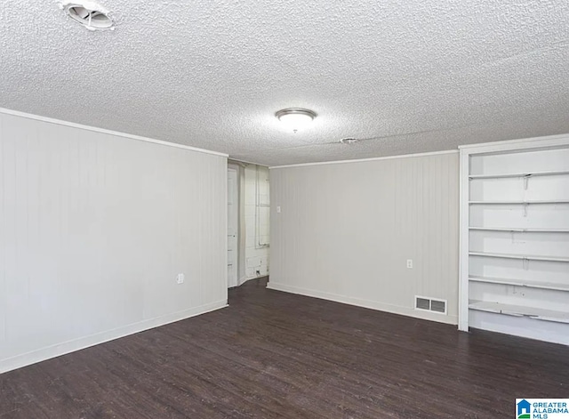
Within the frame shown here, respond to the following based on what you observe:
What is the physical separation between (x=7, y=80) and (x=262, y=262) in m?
5.61

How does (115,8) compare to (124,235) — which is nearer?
(115,8)

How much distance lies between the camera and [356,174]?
17.0 ft

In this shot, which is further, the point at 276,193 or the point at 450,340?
the point at 276,193

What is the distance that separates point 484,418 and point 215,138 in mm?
3562

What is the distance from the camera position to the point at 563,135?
3.46m

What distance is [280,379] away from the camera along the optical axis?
9.25 ft

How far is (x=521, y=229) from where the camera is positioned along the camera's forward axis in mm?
3869

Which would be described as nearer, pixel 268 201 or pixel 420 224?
pixel 420 224

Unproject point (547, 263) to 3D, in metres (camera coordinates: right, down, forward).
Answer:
(3.08, 0.64, 3.81)

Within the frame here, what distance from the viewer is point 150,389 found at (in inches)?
104

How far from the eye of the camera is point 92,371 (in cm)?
291

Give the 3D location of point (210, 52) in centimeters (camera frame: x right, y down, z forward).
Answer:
(-40, -84, 174)

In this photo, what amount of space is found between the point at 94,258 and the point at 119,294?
51cm

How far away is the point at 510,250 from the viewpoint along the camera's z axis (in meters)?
4.04

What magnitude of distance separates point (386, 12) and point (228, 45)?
777 mm

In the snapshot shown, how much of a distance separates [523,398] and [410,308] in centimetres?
210

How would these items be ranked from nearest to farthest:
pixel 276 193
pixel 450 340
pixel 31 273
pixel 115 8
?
pixel 115 8
pixel 31 273
pixel 450 340
pixel 276 193

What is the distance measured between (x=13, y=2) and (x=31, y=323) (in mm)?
2824

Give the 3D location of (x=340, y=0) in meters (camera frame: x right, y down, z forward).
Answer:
(0.23, -0.85, 1.32)

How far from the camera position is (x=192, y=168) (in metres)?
4.50

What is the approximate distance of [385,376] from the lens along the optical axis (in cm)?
289

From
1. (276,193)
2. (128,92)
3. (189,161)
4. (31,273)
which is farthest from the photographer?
(276,193)
